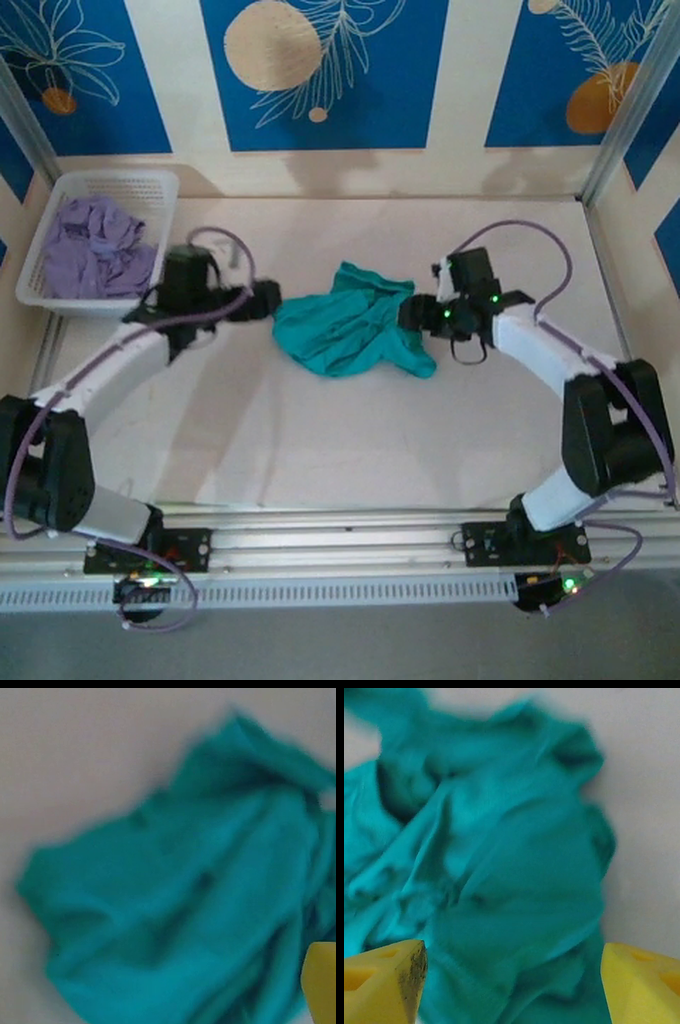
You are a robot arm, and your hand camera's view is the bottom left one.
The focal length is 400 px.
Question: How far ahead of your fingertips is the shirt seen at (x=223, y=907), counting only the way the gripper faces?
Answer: 4.6 inches.

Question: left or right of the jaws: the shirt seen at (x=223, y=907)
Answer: Right.

